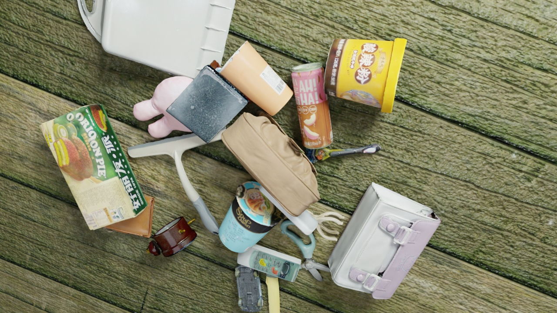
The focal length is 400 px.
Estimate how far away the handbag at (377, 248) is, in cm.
77.5
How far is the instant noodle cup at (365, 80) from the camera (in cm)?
65.6
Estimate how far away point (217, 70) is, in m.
0.730
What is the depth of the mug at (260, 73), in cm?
70.8
